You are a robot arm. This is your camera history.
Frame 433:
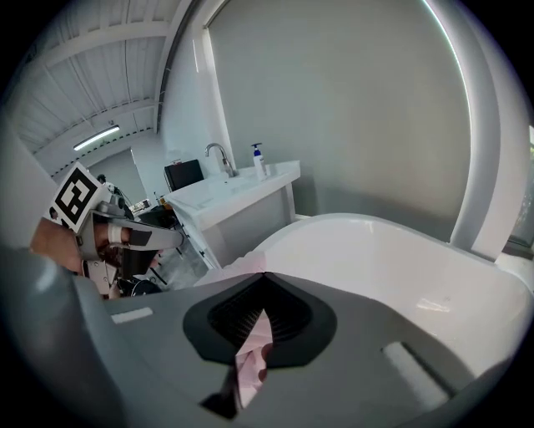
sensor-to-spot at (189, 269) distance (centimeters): 126
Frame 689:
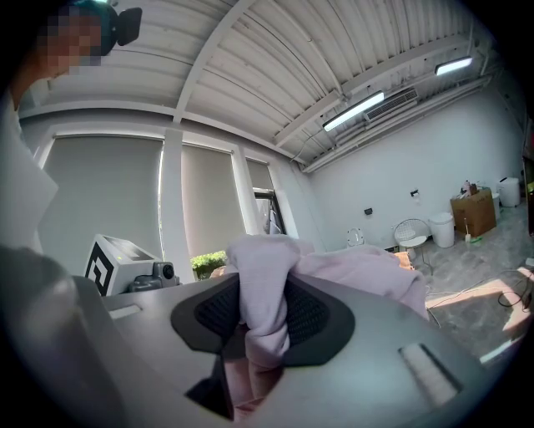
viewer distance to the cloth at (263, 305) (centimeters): 8
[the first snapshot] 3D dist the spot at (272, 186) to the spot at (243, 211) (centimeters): 14
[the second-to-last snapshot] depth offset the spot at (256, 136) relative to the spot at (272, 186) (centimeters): 37
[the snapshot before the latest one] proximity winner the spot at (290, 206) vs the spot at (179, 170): spot at (290, 206)
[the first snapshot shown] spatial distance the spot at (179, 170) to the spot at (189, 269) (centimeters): 113
